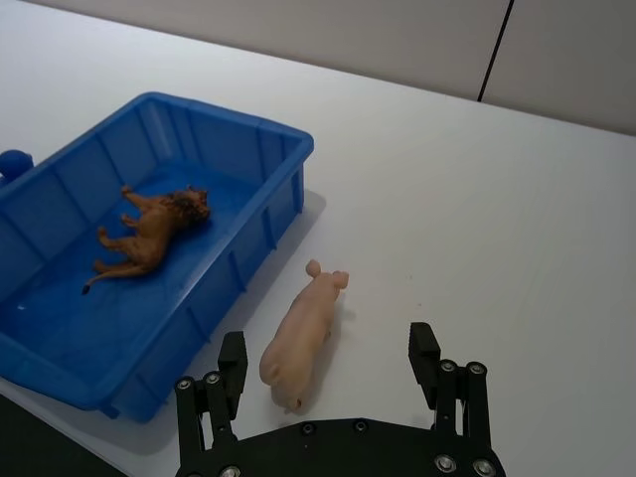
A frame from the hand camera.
Is it the surface at (380, 326) or the pale pink pig at pixel (298, 338) that's closer to the camera?
the pale pink pig at pixel (298, 338)
Is the separation between the surface at (333, 280) and the camera under 4 inches?
no
Estimate the true distance between the pale pink pig at pixel (298, 338) and the surface at (380, 326). Use inches.
3 inches
